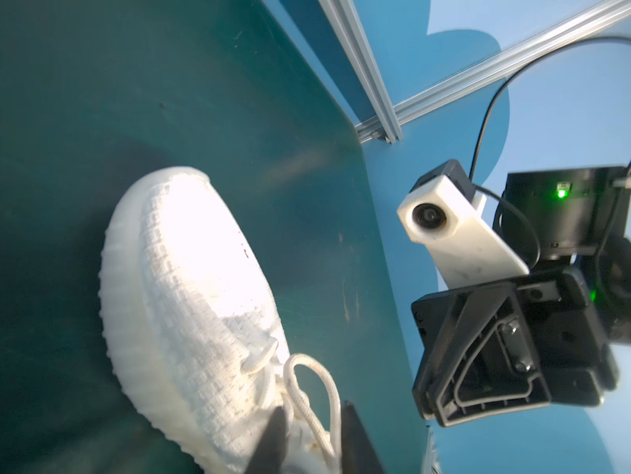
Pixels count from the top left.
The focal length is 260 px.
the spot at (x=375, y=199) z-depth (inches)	27.0
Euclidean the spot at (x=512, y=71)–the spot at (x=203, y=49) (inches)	26.1
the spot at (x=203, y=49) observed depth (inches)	8.3
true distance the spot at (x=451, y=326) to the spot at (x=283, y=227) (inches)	6.2
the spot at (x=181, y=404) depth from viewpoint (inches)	3.8
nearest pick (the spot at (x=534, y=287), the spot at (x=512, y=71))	spot at (x=534, y=287)
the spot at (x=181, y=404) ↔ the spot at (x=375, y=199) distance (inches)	25.2
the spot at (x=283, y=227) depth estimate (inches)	9.8
